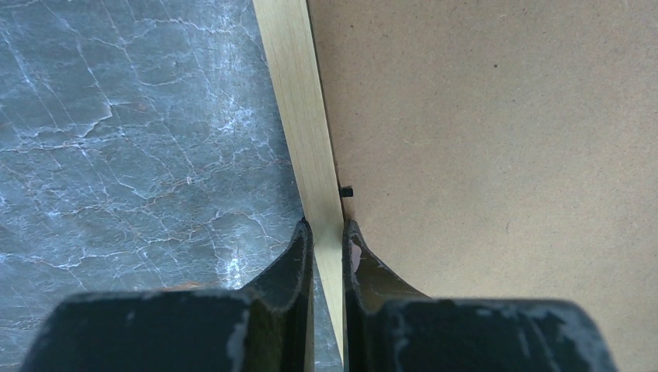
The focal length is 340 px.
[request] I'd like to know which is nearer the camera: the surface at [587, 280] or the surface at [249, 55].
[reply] surface at [249, 55]
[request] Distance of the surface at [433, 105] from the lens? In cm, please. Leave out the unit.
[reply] 13.0
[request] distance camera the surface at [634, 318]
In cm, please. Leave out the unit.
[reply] 20.9
